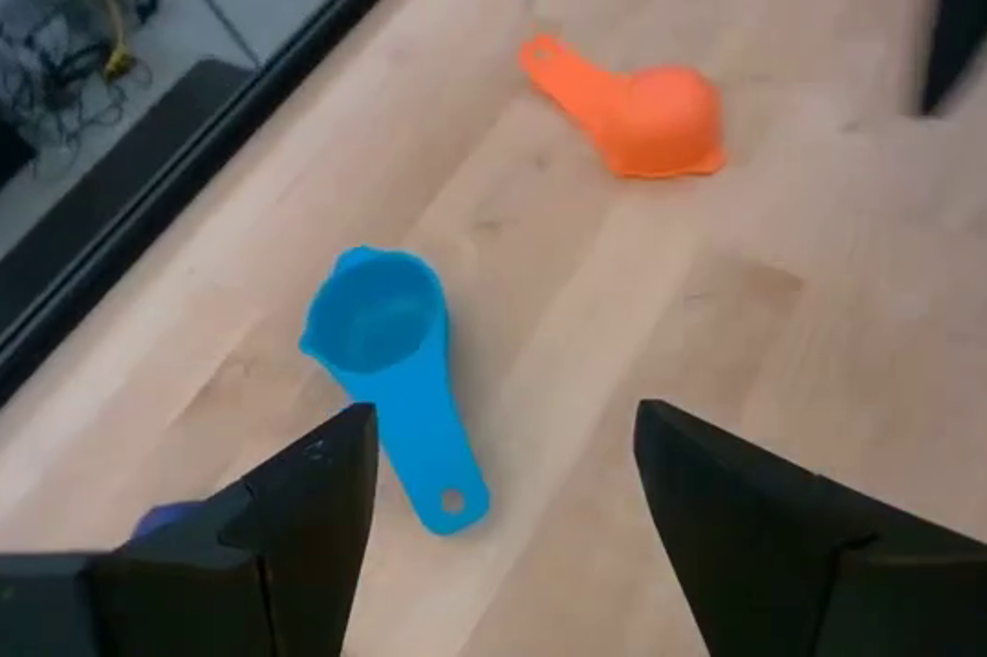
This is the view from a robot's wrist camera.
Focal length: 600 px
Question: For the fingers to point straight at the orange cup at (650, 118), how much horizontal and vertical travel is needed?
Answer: Approximately 87 mm to the right and 56 mm up.

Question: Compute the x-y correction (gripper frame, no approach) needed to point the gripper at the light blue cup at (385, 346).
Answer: The alignment correction needed for the light blue cup at (385, 346) in the gripper's frame is 44 mm to the left and 51 mm down.

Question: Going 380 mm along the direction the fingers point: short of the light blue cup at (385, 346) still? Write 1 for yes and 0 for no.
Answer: 0

